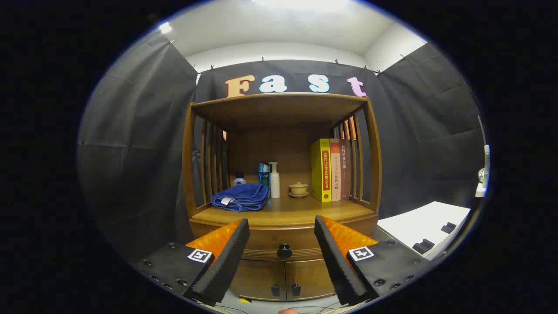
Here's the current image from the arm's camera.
Which object lies further away from the lens, the drawer located at (283,237) or the surface at (286,117)?
a: the drawer located at (283,237)
b: the surface at (286,117)
Answer: b: the surface at (286,117)
Which object lies further away from the lens, the surface at (372,193) or the surface at (244,124)?
a: the surface at (372,193)
b: the surface at (244,124)
Answer: b: the surface at (244,124)
Which object lies further away from the lens, the surface at (282,252) or the surface at (314,207)?
a: the surface at (282,252)
b: the surface at (314,207)
Answer: b: the surface at (314,207)
Which object lies further away from the lens, the surface at (335,139) or the surface at (229,199)?
a: the surface at (229,199)
b: the surface at (335,139)
Answer: b: the surface at (335,139)
how far between the surface at (372,193) and the drawer located at (283,237)
a: 3.2 in
b: 1.7 in
c: 12.1 in
d: 6.2 in
Answer: c: 12.1 in
I'd like to know the distance between the surface at (229,199) and the surface at (244,124).
a: 10.4 in
b: 14.9 in
Answer: b: 14.9 in
